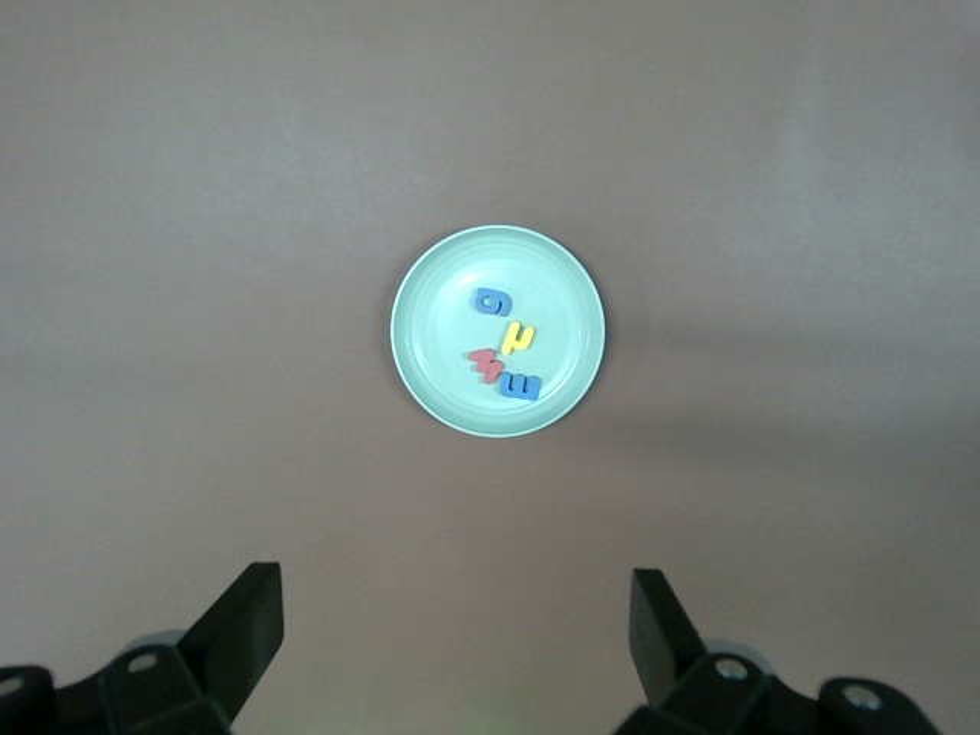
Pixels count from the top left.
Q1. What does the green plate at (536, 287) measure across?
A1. 19.9 centimeters

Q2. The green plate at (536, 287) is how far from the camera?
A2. 56.5 centimeters

